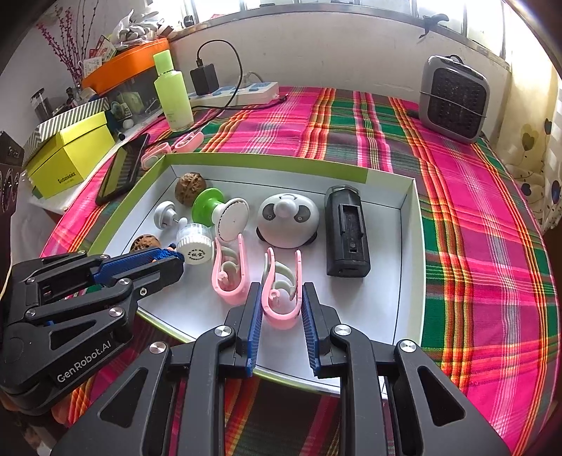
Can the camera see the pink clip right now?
Yes
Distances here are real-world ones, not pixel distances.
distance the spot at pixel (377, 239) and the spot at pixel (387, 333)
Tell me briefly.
Around 7.0 centimetres, point to point.
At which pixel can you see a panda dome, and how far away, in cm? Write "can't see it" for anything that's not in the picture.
(288, 220), 14.6 centimetres
